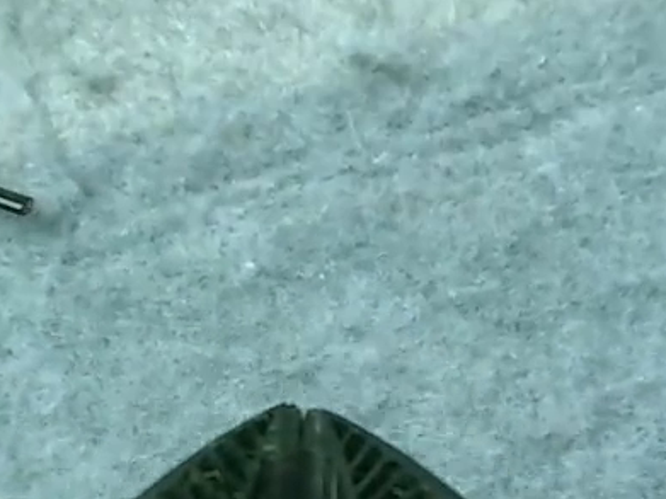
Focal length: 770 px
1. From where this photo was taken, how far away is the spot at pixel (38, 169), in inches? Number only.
7.0
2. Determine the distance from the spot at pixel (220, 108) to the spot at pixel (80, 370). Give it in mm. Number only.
70
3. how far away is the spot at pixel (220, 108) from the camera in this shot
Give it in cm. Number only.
17.2
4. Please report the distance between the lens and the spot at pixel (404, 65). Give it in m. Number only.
0.167
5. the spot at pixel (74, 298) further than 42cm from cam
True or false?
False
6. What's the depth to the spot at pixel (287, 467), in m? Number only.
0.110
